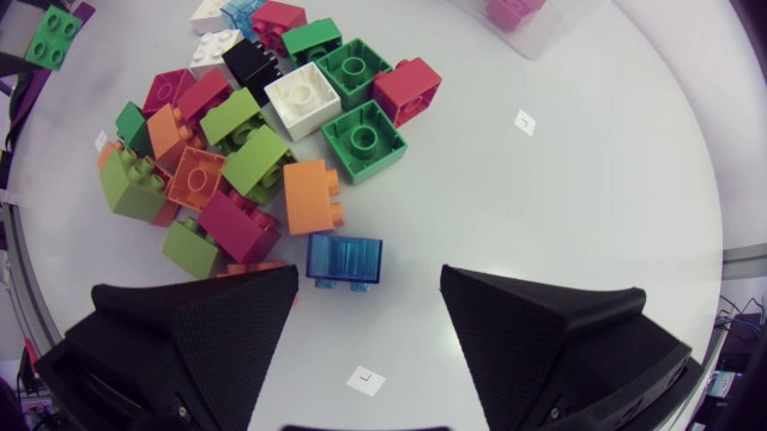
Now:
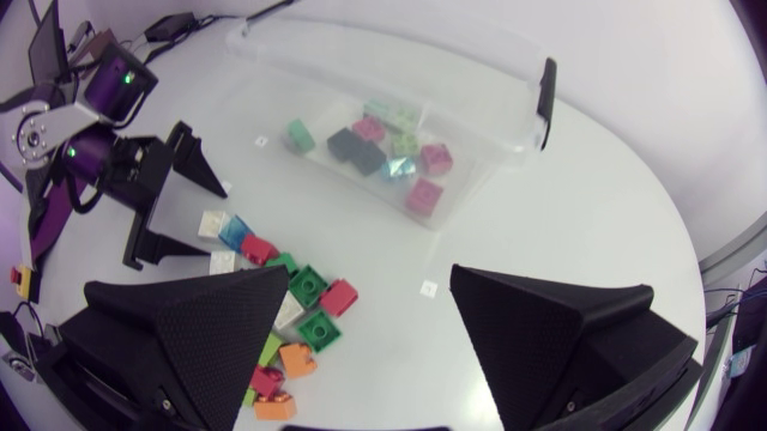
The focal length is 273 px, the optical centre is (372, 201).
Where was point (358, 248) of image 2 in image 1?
[429, 48]
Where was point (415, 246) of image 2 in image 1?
[505, 67]
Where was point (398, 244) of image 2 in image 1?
[484, 58]
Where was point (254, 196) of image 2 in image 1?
out of view
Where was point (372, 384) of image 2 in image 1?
[433, 260]
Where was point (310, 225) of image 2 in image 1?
[360, 14]
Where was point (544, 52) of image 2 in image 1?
out of view
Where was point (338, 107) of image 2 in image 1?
out of view
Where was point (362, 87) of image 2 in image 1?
out of view
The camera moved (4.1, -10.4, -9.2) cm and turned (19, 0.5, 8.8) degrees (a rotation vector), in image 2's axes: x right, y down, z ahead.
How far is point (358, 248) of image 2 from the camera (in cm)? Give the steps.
Same point in image 1: (429, 48)
Lens distortion: too large to triangulate
Depth by eye ≈ 29.0 cm
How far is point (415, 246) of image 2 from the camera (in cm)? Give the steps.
Same point in image 1: (505, 67)
Lens distortion: too large to triangulate
Depth by eye ≈ 29.2 cm
